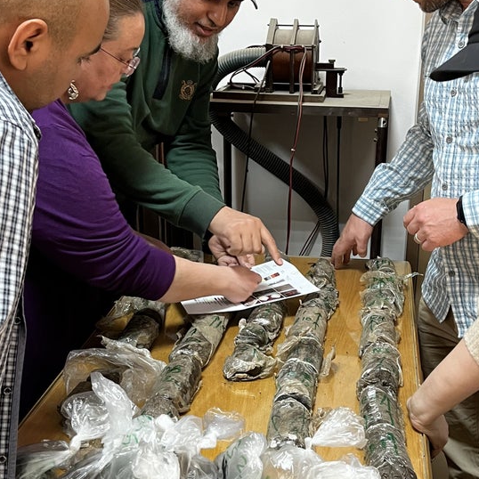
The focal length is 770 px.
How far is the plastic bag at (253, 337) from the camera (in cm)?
172.3
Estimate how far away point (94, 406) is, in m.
1.351
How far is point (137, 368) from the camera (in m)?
1.636
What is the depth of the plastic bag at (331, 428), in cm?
137.0
